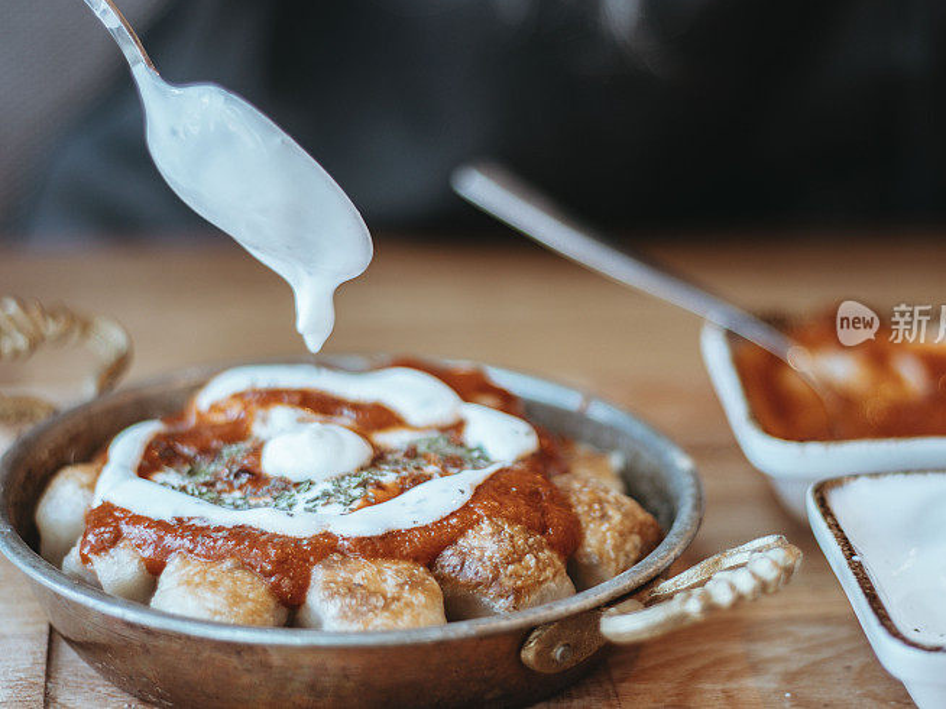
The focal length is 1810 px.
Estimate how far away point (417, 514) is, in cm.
42.2
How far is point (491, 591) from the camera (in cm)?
41.3
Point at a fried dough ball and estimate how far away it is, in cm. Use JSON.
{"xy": [371, 595], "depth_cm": 39.6}
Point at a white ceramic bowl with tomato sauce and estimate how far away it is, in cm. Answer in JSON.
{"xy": [912, 450], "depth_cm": 47.9}
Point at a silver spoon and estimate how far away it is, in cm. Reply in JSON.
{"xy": [624, 265], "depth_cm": 57.9}
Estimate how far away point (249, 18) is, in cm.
72.3
